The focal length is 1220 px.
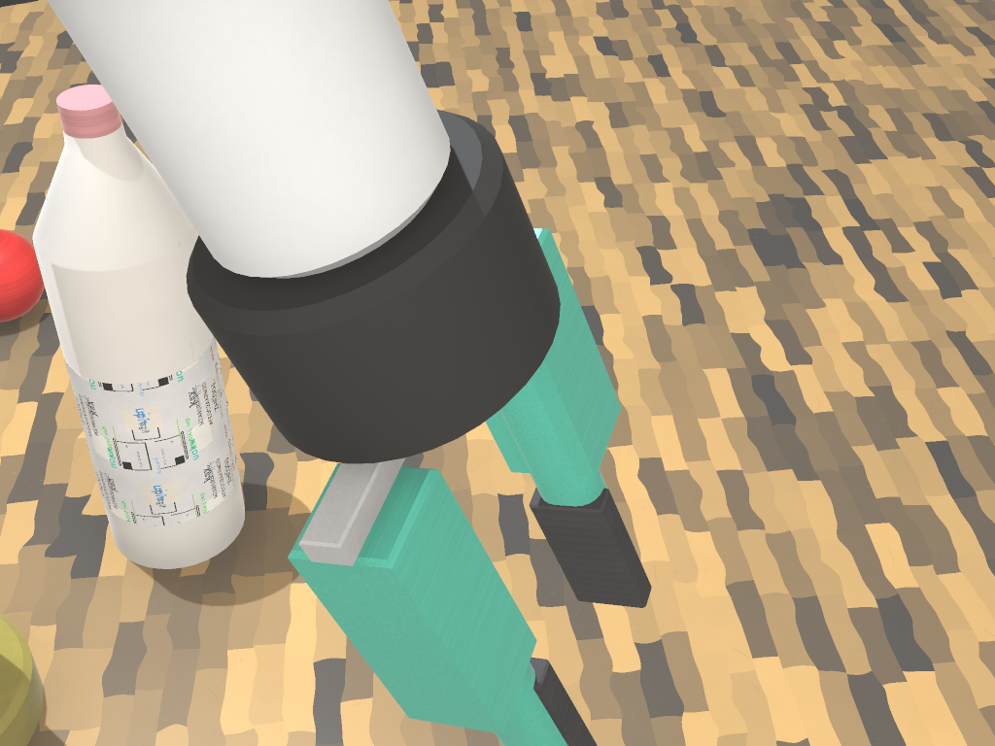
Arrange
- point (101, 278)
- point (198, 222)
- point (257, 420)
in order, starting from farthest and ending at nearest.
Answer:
1. point (257, 420)
2. point (101, 278)
3. point (198, 222)

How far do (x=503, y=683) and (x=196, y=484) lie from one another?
1.815 feet

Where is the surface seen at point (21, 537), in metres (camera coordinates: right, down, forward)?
(-0.317, 0.110, 0.811)

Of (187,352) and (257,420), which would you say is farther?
(257,420)

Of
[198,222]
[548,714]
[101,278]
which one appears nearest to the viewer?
[198,222]

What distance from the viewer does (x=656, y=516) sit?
832mm

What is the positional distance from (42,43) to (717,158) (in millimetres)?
800

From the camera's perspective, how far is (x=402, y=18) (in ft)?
4.893

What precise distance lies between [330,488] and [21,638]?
569mm

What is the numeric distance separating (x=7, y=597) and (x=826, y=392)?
601mm

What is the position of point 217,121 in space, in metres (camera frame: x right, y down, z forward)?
(-0.039, -0.035, 0.168)

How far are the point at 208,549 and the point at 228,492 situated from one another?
0.040 meters

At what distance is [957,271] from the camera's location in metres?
1.069

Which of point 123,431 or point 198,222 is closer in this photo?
point 198,222

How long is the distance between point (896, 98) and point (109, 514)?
3.158ft

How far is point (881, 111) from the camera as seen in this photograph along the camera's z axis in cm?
130.9

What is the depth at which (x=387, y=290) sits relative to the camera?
183 millimetres

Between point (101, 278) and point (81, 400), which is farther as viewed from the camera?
point (81, 400)

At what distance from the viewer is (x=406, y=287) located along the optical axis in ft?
0.601

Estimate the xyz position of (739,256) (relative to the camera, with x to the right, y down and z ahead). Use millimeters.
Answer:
(216, -103, 1084)

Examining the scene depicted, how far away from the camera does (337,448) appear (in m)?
0.205

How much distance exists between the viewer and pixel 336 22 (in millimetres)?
167

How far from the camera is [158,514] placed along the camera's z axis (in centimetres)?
75.9
